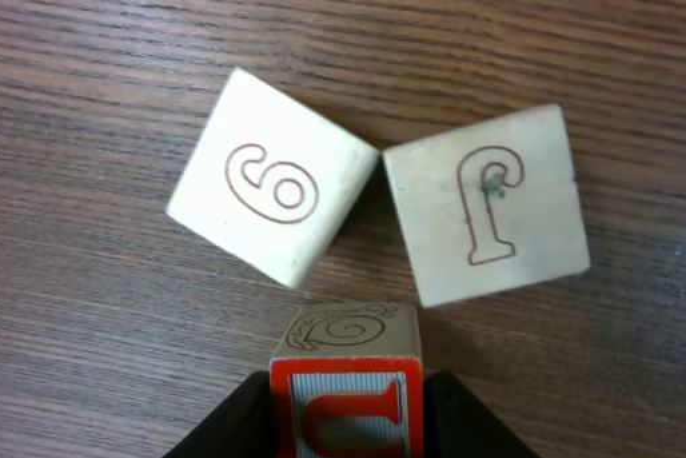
Were the pale wooden cube at [345, 366] swapped with the numbered block at [483, 187], would the pale wooden cube at [345, 366] move toward the left side of the frame?
no
After rotating the image 360 degrees, does the numbered block at [483, 187] appear to the left of the pale wooden cube at [345, 366]?
no
